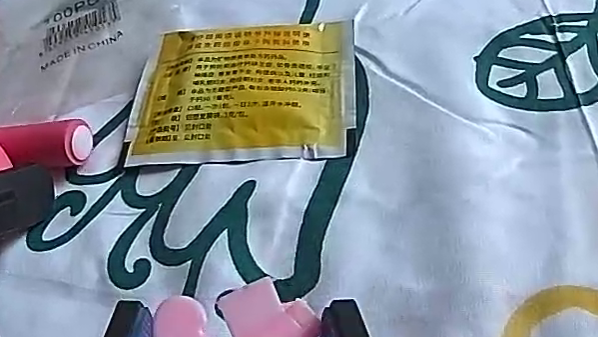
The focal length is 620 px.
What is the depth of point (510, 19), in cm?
19.0
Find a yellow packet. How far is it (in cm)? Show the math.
Pixel: (224, 91)
Edge pixels: (135, 97), (353, 89)
Apparent size = √((353 − 135)² + (97 − 89)²) = 218 px
Actual size ≈ 7.2 cm
Depth = focal length × actual size / apparent size = 620 × 7.2 / 218 = 20.5 cm
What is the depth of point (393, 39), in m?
0.197
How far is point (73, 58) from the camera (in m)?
0.238
